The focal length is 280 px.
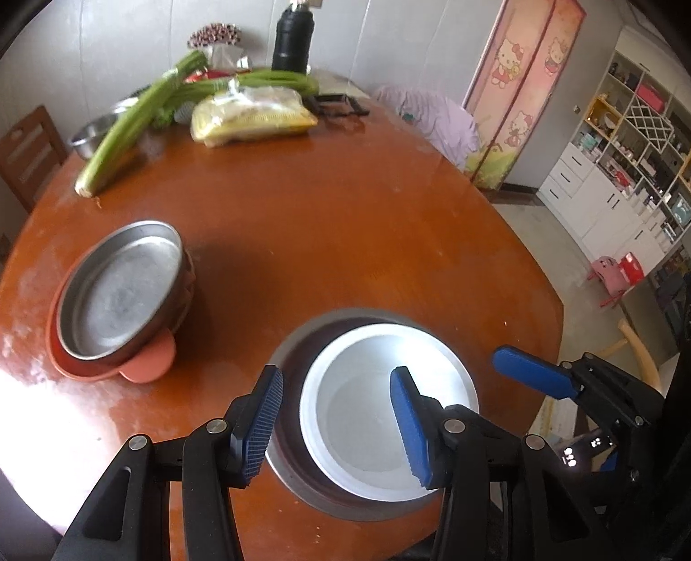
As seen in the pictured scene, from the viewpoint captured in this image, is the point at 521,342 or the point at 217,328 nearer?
the point at 217,328

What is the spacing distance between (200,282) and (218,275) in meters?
0.020

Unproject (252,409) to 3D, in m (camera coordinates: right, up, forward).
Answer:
(-0.031, -0.043, 0.083)

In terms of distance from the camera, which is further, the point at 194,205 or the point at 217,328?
the point at 194,205

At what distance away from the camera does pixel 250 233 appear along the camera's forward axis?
28.8 cm

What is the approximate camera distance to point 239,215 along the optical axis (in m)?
0.302

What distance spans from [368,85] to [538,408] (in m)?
1.405

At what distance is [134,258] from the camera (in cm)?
20.4

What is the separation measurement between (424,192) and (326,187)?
0.156m

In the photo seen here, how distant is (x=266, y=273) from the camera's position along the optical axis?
0.260 meters

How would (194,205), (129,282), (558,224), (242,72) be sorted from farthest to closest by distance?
(558,224) → (242,72) → (194,205) → (129,282)

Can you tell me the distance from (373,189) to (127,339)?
348 millimetres

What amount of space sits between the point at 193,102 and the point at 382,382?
23.61 inches

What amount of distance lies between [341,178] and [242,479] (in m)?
0.384

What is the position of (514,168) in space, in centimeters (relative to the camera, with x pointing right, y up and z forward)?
(153.9, 104.6, 206.2)

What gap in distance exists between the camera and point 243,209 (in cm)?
30.9

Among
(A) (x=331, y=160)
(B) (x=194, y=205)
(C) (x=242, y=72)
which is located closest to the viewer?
(B) (x=194, y=205)

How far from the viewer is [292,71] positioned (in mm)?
602

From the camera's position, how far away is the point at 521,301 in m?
0.311

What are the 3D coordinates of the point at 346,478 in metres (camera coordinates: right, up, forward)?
(0.001, -0.101, 0.117)

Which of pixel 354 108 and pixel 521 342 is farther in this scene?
pixel 354 108

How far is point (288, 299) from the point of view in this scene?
0.246 meters

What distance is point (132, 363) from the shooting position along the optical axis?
13.8 centimetres
